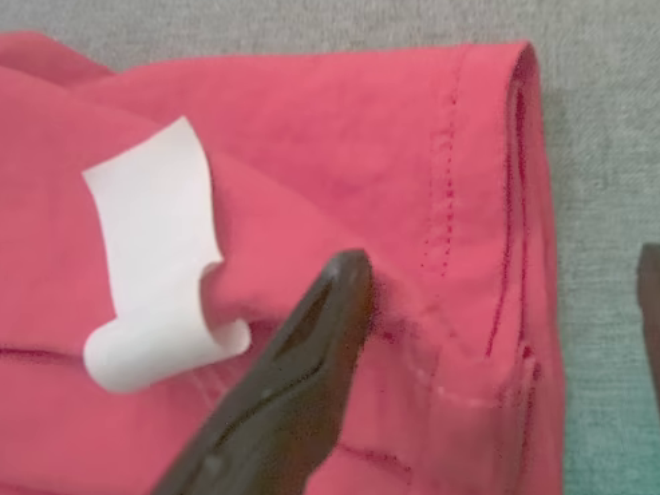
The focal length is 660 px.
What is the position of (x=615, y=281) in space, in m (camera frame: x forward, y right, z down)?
(0.127, 0.058, 0.007)

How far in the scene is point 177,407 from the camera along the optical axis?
0.14 meters

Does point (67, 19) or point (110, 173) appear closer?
point (110, 173)

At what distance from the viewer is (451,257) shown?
0.406 ft

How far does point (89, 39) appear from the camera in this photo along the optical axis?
0.660 feet

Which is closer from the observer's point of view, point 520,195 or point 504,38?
point 520,195

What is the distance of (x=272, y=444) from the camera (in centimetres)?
7.7

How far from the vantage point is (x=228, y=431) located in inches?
3.08

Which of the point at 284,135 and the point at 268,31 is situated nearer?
the point at 284,135

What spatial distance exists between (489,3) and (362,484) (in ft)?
0.39

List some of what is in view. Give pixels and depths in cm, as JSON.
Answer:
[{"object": "white label", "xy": [151, 242], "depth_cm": 13.9}]

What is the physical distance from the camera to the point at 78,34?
204 mm

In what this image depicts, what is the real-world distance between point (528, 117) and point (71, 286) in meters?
0.10

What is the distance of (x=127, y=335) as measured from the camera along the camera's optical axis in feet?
0.41

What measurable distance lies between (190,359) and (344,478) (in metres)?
0.03

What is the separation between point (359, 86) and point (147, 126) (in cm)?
4.6

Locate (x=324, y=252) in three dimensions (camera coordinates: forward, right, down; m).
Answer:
(0.127, -0.001, 0.001)

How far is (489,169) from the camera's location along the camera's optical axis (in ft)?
0.41
